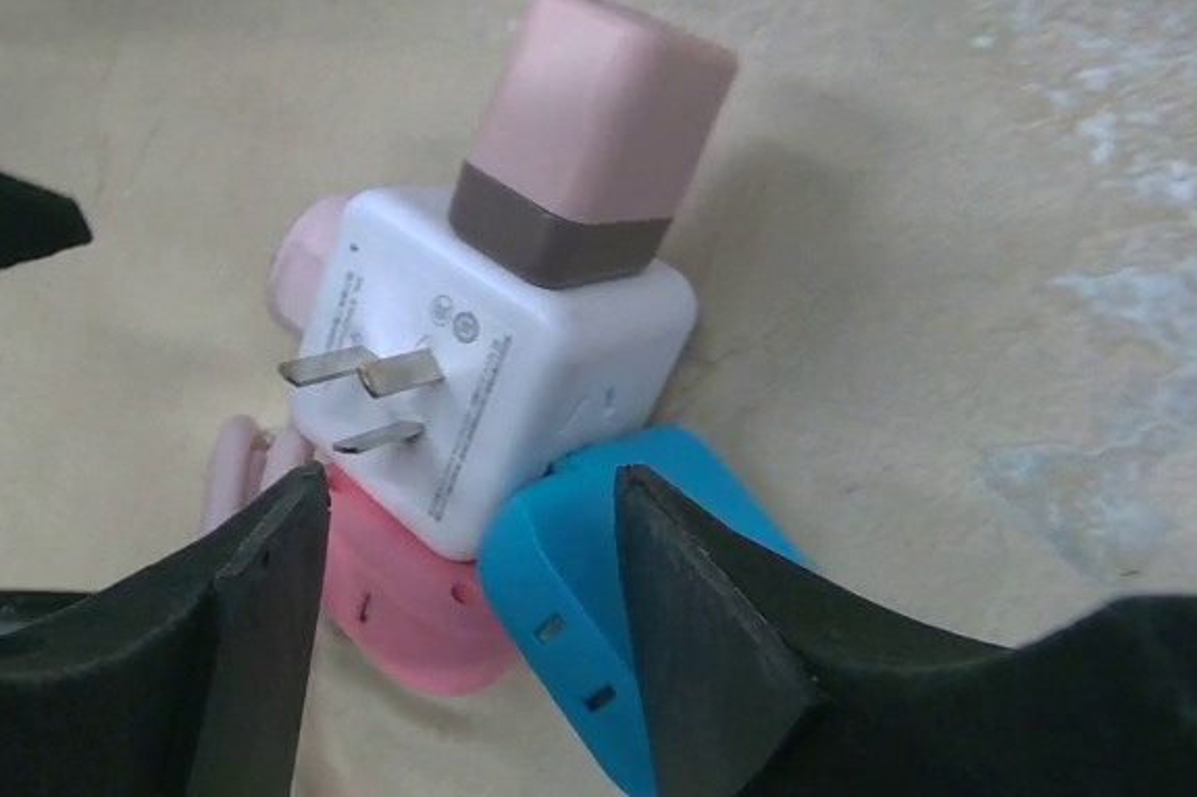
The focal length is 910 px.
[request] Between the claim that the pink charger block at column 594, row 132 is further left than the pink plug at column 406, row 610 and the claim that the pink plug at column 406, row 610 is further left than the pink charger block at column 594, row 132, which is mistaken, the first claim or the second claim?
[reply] The first claim.
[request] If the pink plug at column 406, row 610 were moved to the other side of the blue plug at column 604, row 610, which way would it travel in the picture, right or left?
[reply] Right.
